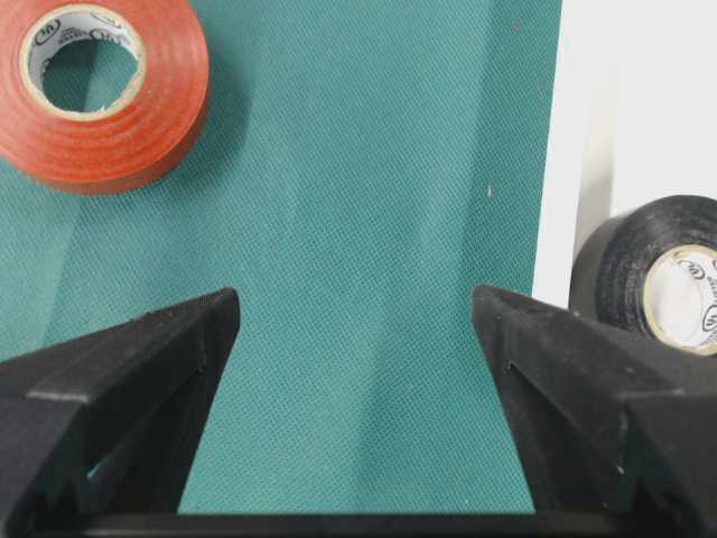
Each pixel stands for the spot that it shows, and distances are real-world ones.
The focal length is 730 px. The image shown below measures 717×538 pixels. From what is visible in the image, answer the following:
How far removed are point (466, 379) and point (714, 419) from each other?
16.5 cm

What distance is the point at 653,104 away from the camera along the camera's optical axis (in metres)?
0.267

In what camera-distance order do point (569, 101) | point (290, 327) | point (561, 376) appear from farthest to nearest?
point (290, 327), point (569, 101), point (561, 376)

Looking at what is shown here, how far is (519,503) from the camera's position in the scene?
0.242 m

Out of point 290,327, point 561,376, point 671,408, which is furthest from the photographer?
point 290,327

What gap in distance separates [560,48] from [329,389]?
0.420ft

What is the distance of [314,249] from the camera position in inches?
9.50

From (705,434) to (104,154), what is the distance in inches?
7.20

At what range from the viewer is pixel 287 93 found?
0.246 m

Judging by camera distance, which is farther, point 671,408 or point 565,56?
point 565,56

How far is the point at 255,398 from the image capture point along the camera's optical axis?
233 millimetres

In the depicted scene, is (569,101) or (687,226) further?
(687,226)

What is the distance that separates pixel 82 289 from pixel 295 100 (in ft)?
0.305

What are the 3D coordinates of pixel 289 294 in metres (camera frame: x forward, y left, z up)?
(0.238, 0.021, -0.005)

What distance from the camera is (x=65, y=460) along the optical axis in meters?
0.084

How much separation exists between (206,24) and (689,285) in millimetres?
191

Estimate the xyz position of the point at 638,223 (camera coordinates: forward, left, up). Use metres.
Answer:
(0.238, -0.093, 0.018)

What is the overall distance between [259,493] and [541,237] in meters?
0.117

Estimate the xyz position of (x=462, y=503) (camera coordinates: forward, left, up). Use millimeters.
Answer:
(239, -36, -74)

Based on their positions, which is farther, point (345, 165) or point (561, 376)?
point (345, 165)

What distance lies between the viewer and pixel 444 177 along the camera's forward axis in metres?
0.251

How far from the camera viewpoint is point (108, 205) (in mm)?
232

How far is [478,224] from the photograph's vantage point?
25.1 cm
